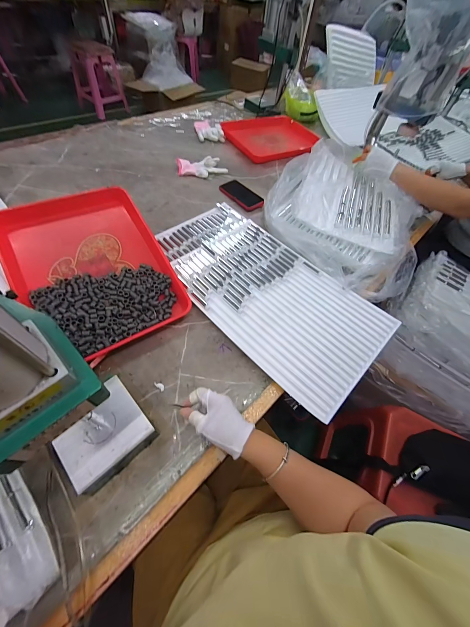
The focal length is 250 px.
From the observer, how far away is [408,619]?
0.532ft

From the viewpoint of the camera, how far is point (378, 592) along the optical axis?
182 mm

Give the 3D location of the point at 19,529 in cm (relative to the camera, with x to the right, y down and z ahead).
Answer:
(-27.5, 27.6, 34.1)

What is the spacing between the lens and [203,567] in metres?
0.38

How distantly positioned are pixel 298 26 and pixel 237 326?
1.37 meters

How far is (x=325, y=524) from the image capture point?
349 mm

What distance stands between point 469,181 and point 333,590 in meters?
1.36

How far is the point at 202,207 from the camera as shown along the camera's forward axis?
0.84m

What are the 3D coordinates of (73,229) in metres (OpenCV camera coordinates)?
(-0.394, -0.208, 0.625)

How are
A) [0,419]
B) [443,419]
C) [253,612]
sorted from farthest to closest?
1. [443,419]
2. [253,612]
3. [0,419]

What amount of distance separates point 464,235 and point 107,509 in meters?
1.28

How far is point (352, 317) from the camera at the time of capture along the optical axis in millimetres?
609

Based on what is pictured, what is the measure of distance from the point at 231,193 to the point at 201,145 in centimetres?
38.0

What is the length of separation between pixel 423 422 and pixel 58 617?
2.620 ft

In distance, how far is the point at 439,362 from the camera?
0.72 meters

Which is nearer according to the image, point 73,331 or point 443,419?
point 73,331

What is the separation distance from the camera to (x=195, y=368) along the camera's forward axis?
0.53m

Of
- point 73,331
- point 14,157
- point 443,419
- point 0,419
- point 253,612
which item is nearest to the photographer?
point 0,419

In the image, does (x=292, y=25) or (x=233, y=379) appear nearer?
(x=233, y=379)

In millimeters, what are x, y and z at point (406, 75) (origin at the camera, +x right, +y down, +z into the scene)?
(549, -765, 780)

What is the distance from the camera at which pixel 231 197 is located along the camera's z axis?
0.85 meters

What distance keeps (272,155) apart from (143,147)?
516mm

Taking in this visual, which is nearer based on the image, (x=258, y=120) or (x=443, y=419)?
(x=443, y=419)
